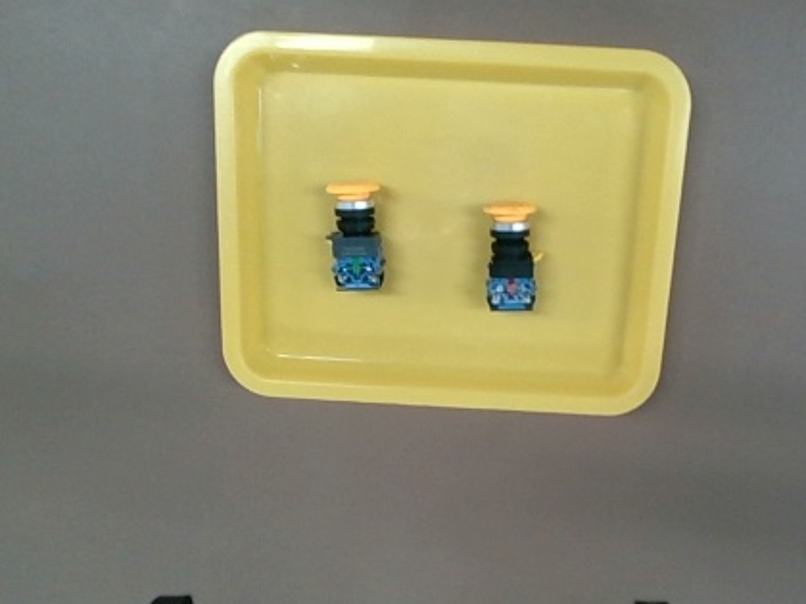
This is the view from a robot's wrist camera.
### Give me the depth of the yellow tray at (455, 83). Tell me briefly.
The range from the camera to the yellow tray at (455, 83) is 54.2 centimetres.

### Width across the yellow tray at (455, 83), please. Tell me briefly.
The yellow tray at (455, 83) is roughly 33.4 centimetres across.

